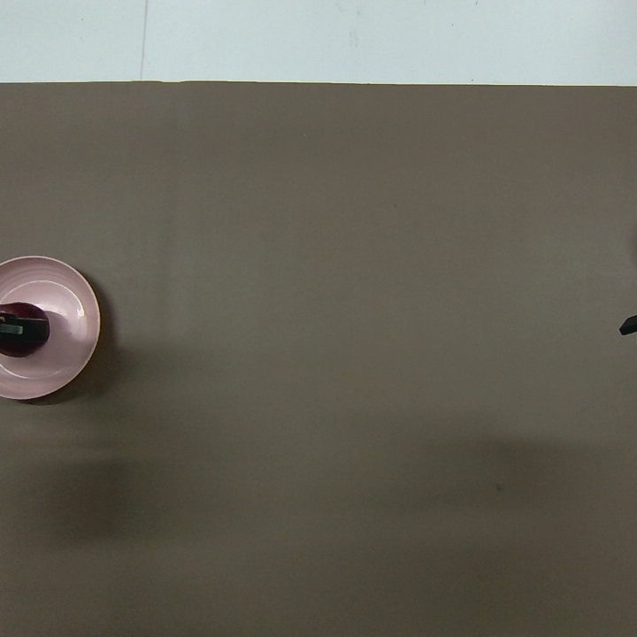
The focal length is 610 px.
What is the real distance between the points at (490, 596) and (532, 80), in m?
0.760
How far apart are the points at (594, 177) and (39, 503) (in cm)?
91.9
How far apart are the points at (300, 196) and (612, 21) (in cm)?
56.6
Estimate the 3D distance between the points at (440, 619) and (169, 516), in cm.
39.8
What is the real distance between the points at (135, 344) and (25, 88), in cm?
44.6
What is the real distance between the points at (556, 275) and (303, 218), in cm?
38.5
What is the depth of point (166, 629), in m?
0.817
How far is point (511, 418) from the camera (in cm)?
86.3
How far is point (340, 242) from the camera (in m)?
0.896
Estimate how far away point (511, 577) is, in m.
0.832
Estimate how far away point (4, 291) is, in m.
0.870
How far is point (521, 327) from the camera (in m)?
0.886
